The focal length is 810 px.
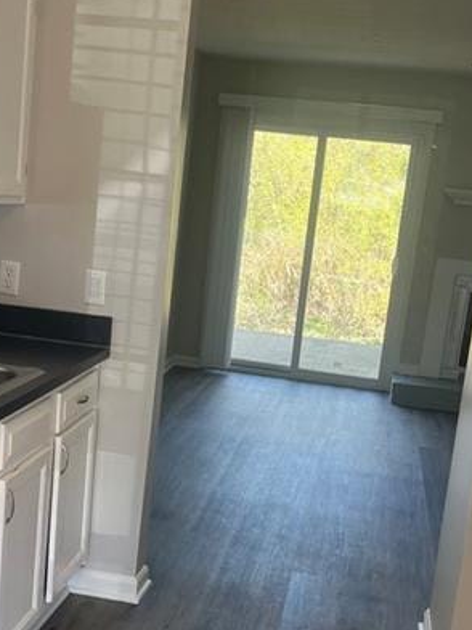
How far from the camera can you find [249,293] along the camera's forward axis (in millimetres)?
7184

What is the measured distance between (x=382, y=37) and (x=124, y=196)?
9.87 feet

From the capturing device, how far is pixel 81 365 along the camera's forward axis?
8.81 ft

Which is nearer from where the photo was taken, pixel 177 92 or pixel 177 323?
pixel 177 92

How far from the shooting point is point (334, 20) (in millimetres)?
4770

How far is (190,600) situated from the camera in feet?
10.0

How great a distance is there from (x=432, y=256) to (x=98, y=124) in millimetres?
4502

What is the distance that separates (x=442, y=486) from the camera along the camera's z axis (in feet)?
15.4

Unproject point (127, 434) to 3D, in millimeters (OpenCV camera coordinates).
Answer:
(-401, 444, 2976)

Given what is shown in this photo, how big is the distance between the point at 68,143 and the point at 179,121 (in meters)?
0.41

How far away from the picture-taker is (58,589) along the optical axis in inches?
107

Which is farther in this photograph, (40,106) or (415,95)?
(415,95)

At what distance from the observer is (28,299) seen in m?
2.99

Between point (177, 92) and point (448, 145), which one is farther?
point (448, 145)

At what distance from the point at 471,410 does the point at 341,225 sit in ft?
14.5

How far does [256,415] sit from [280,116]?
2.61 meters

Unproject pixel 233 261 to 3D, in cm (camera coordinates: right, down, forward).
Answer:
(-2, -46, 707)

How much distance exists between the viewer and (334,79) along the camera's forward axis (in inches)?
265

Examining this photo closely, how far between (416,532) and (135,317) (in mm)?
1957

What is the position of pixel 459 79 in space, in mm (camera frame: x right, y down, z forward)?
(1789, -1873, 6561)

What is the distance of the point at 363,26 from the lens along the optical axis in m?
4.89
